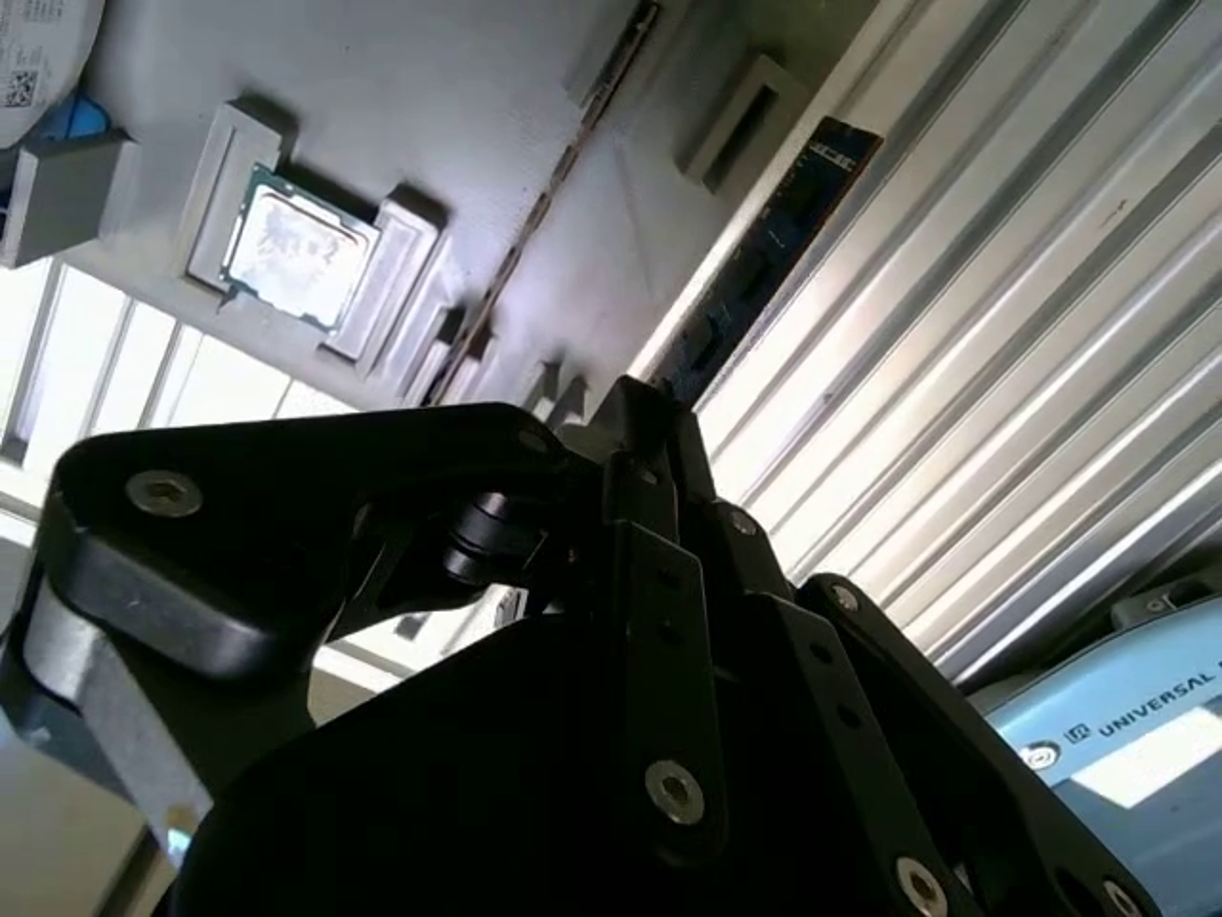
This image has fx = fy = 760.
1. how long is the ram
Roughly 6 cm.
